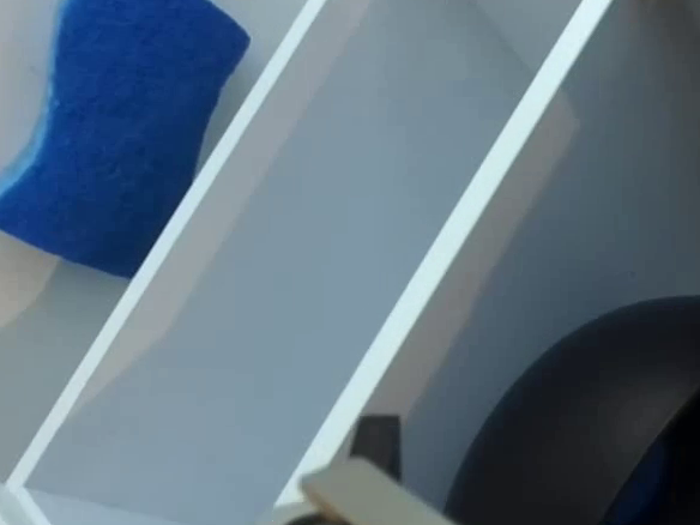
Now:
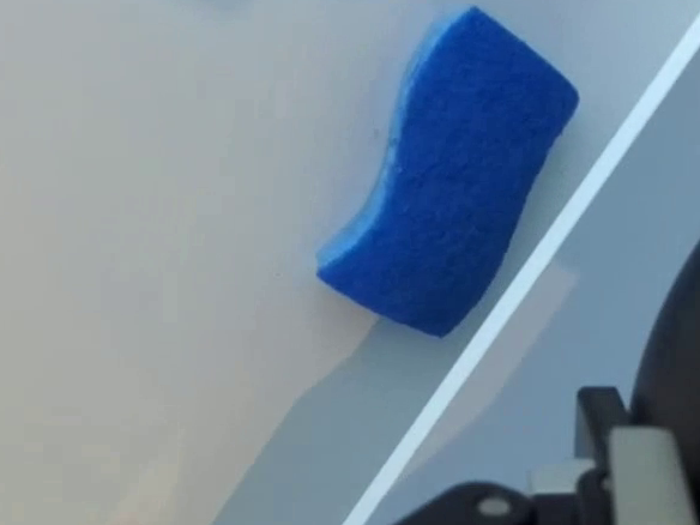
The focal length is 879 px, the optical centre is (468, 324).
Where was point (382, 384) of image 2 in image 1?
[72, 330]
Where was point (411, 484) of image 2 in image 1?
[91, 415]
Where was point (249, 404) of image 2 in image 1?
out of view
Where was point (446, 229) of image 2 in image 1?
[117, 165]
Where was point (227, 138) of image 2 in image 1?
out of view
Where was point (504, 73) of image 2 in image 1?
[161, 8]
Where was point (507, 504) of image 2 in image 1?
on the gripper
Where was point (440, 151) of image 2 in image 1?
[100, 85]
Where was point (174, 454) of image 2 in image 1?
out of view
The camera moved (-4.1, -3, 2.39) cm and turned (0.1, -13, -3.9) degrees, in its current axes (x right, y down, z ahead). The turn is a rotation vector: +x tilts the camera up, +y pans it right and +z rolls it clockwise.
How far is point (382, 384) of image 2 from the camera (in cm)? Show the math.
Same point in image 1: (72, 330)
Lens distortion: small
Corrected for the turn = (72, 330) rotated by (-0.1, 13, 3.9) degrees = (293, 313)
Shift in x = 293 - 382 = -89 px
Pixels from centre = 293 - 468 = -175 px
Depth = (focal length * move right - pixels from centre * move ahead) / shift = (879 * (-4.1) - (-175) * 2.39) / (-89) = (-3603.9 - (-418.25)) / (-89) = -3185.65 / (-89) = 35.8 cm
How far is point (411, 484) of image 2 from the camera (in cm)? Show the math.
Same point in image 1: (91, 415)
Lens distortion: small
Corrected for the turn = (91, 415) rotated by (-0.1, 13, 3.9) degrees = (305, 393)
Shift in x = 305 - 411 = -106 px
Pixels from centre = 305 - 468 = -163 px
Depth = (focal length * move right - pixels from centre * move ahead) / shift = (879 * (-4.1) - (-163) * 2.39) / (-106) = (-3603.9 - (-389.57)) / (-106) = -3214.33 / (-106) = 30.3 cm
